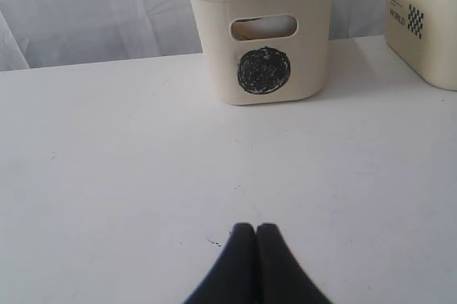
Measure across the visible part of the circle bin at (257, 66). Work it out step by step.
Actual span: about 15.5 cm
Opposite edges: (200, 38), (328, 38)
Span in pixels = 328 - 200 = 128 px
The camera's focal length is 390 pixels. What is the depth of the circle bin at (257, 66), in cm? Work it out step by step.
Distance from the camera = focal length * actual span / span in pixels = 390 * 15.5 / 128 = 47.2 cm
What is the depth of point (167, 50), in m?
0.78
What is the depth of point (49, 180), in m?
0.43
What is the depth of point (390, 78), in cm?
55.9
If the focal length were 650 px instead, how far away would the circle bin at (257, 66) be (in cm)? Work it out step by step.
Distance from the camera = focal length * actual span / span in pixels = 650 * 15.5 / 128 = 78.7 cm
